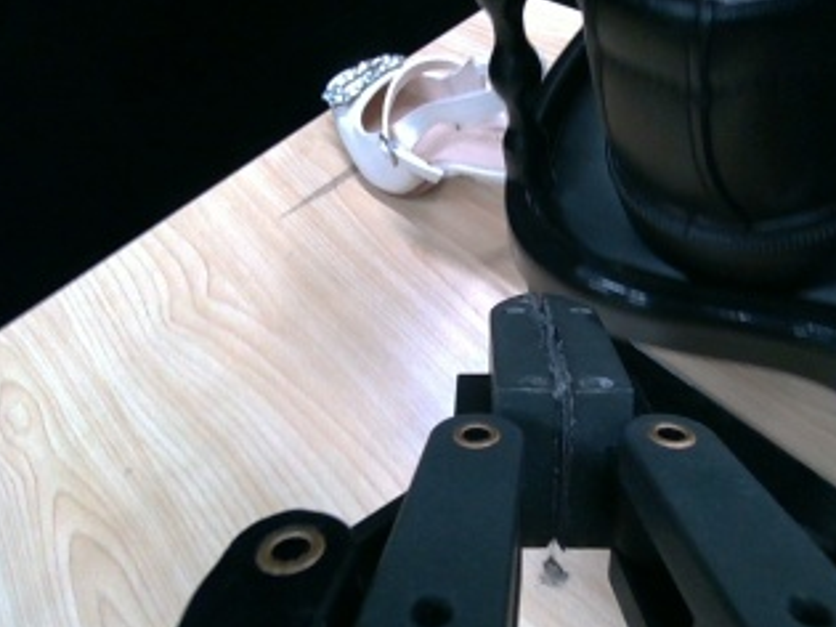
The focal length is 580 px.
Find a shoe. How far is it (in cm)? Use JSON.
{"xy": [418, 107], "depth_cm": 33.6}
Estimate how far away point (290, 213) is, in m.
0.381
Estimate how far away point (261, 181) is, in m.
0.404
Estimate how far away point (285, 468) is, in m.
0.275
